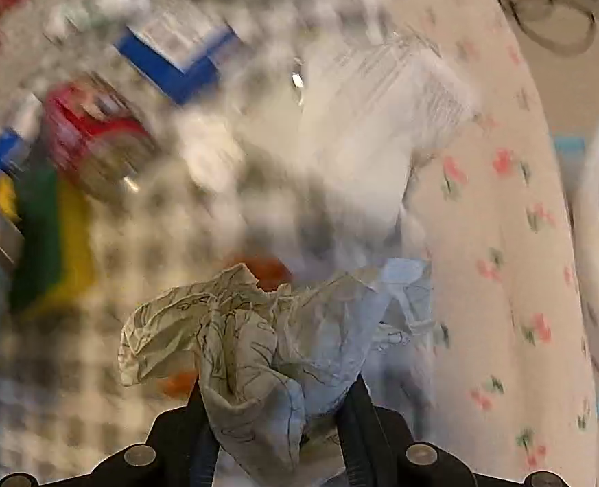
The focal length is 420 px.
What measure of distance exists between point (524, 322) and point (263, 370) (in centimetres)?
12.0

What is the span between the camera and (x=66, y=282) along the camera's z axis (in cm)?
20.2

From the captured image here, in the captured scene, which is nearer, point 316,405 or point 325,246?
point 316,405

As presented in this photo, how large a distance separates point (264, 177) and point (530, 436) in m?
0.170

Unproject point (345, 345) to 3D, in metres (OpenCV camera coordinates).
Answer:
(0.010, 0.023, 0.093)

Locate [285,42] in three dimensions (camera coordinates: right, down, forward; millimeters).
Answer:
(-8, -121, 234)

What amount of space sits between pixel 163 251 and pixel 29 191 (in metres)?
0.107

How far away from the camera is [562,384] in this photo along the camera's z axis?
0.140 meters

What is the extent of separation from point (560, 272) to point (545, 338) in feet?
0.095

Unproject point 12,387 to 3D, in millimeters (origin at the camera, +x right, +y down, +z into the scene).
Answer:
(-194, 95, 225)

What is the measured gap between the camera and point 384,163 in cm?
17.7

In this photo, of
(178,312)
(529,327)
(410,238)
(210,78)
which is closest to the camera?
(178,312)

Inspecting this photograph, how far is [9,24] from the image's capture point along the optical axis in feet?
1.352

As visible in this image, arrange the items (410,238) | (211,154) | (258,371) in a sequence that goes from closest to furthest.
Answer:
(258,371), (410,238), (211,154)

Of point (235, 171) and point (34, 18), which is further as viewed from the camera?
point (34, 18)

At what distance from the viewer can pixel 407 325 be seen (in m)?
0.121

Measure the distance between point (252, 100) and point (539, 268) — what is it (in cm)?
17.1

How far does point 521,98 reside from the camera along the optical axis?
18.4 cm

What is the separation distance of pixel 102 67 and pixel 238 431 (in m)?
0.314

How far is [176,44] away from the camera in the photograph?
230 mm

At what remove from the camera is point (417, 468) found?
0.070 m

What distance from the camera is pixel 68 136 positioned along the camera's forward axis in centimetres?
20.6

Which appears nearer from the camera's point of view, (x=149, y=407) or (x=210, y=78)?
(x=149, y=407)
